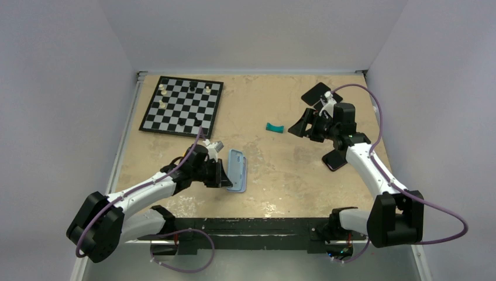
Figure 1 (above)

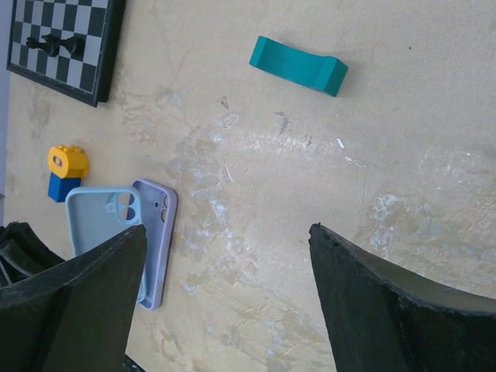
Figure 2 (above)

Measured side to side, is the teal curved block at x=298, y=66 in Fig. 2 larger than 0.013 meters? yep
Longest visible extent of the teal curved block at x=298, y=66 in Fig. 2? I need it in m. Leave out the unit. 0.077
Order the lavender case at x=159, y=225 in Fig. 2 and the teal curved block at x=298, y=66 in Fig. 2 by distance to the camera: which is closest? teal curved block
